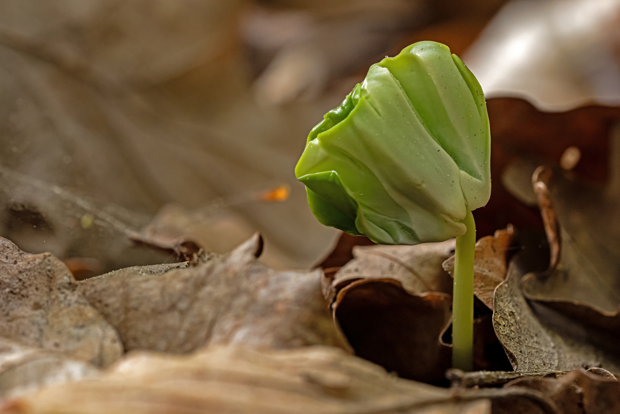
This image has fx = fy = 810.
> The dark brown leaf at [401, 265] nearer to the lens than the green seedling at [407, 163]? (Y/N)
N
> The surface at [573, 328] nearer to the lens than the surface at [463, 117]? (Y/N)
N
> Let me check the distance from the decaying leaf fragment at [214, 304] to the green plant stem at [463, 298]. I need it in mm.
30 mm
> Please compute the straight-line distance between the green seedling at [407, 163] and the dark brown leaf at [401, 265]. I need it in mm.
34 mm
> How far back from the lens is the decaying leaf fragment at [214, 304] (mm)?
91 mm
